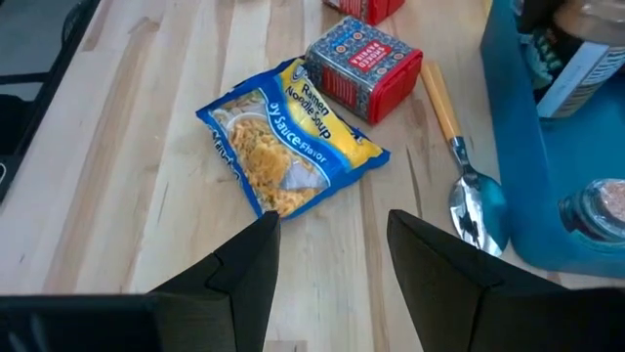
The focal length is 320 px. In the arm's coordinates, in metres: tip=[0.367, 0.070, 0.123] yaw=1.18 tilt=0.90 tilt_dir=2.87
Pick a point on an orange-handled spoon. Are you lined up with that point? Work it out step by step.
Orange-handled spoon: at (469, 200)
Spot straight below the gripper: (353, 296)
Offset right in the image ≈ 0.091 m
Offset up in the image ≈ 0.067 m
Image right, in the arm's axes = (cos(yaw), sin(yaw)) = (cos(1.18), sin(1.18)) = (0.381, 0.925)
Image up, in the arm's axes = (-sin(yaw), cos(yaw)) = (-0.925, 0.381)
Move = offset right × image right + offset up × image up = 0.091 × (0.381, 0.925) + 0.067 × (-0.925, 0.381) = (-0.027, 0.110) m
Target = tip + move = (0.367, 0.070) + (-0.027, 0.110) = (0.340, 0.180) m
Length of the move = √((-0.027)² + 0.110²) = 0.113 m
Lined up (within 0.02 m)? 0.113 ≥ 0.02, so no
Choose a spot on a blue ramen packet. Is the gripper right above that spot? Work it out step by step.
Blue ramen packet: at (288, 147)
Spot straight below the gripper: (353, 296)
Offset right in the image ≈ -0.042 m
Offset up in the image ≈ 0.103 m
Image right, in the arm's axes = (cos(yaw), sin(yaw)) = (cos(1.18), sin(1.18)) = (0.381, 0.925)
Image up, in the arm's axes = (-sin(yaw), cos(yaw)) = (-0.925, 0.381)
Move = offset right × image right + offset up × image up = -0.042 × (0.381, 0.925) + 0.103 × (-0.925, 0.381) = (-0.111, 0.000) m
Target = tip + move = (0.367, 0.070) + (-0.111, 0.000) = (0.256, 0.070) m
Length of the move = √((-0.111)² + 0.000²) = 0.111 m
Lined up (within 0.02 m)? 0.111 ≥ 0.02, so no
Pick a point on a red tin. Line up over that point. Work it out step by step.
Red tin: at (363, 61)
Spot straight below the gripper: (353, 296)
Offset right in the image ≈ 0.020 m
Offset up in the image ≈ 0.179 m
Image right, in the arm's axes = (cos(yaw), sin(yaw)) = (cos(1.18), sin(1.18)) = (0.381, 0.925)
Image up, in the arm's axes = (-sin(yaw), cos(yaw)) = (-0.925, 0.381)
Move = offset right × image right + offset up × image up = 0.020 × (0.381, 0.925) + 0.179 × (-0.925, 0.381) = (-0.158, 0.087) m
Target = tip + move = (0.367, 0.070) + (-0.158, 0.087) = (0.209, 0.157) m
Length of the move = √((-0.158)² + 0.087²) = 0.180 m
Already lined up (within 0.02 m)? 0.180 ≥ 0.02, so no
